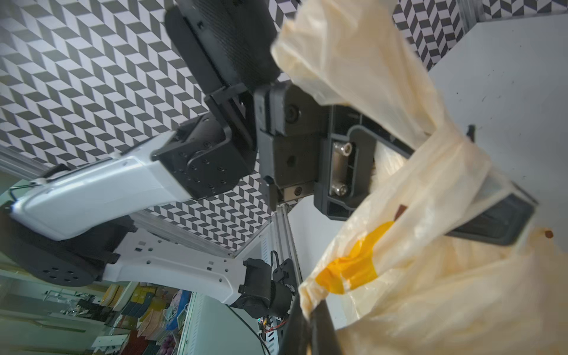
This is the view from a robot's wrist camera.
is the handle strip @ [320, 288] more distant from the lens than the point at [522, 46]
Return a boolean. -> false
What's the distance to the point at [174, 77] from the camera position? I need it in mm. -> approximately 457 mm
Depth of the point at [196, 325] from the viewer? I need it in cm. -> approximately 66.6 cm
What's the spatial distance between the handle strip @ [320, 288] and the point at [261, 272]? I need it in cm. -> approximately 35.9 cm
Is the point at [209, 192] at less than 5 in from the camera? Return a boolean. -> false
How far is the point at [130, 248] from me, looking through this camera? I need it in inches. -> approximately 11.5 in
